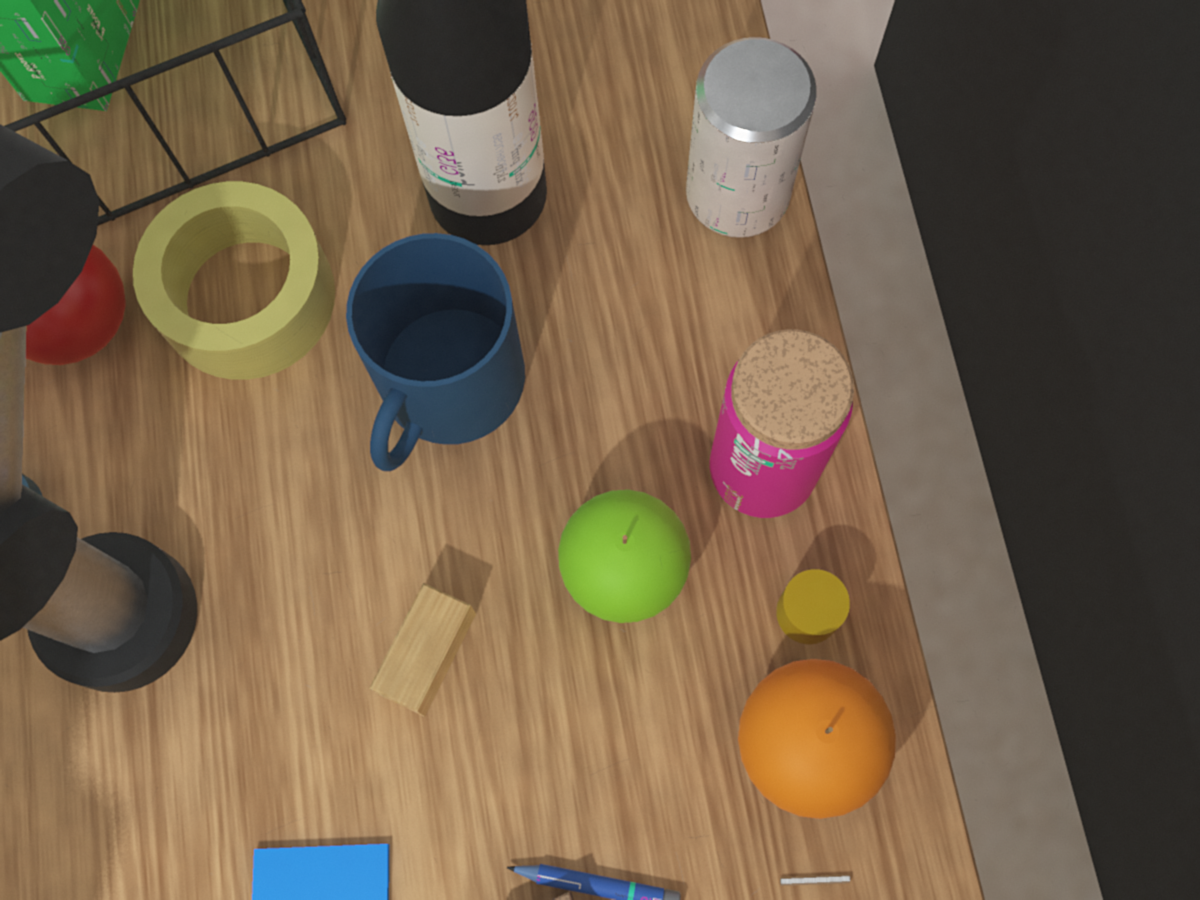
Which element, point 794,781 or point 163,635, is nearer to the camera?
point 794,781

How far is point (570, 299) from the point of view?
0.807 metres

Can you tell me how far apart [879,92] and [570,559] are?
3.518ft

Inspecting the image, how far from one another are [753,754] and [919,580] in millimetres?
783

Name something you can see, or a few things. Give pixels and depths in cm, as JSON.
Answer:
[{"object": "block", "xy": [423, 649], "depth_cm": 71.3}]

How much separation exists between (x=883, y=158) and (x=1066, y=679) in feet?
2.115

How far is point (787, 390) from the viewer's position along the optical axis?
634mm

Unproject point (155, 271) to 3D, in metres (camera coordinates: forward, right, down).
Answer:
(0.764, -0.261, -0.105)

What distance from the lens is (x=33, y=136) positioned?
847 mm

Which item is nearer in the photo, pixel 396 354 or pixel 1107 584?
pixel 396 354

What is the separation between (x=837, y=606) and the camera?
0.714 m

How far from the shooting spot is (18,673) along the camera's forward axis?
0.744m

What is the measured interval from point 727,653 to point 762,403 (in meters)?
0.176

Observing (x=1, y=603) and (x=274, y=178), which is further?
(x=274, y=178)

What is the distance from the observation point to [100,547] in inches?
28.70

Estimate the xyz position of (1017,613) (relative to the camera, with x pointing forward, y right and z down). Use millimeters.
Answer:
(1394, 447, 175)

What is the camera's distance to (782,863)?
27.84 inches

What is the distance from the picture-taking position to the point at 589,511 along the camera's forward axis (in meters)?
0.707
